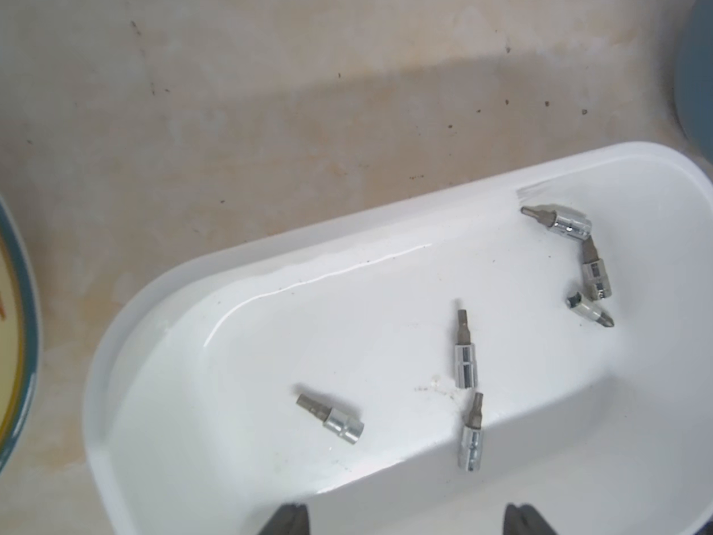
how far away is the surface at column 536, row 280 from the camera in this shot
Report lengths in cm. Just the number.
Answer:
19.7
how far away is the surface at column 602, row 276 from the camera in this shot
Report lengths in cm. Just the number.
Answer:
19.5
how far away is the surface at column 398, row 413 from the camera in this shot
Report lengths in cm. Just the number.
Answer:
19.0
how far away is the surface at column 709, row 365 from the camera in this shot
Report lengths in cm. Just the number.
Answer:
14.9
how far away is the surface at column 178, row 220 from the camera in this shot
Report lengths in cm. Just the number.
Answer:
17.4
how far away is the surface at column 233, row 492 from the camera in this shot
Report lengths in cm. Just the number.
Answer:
18.0
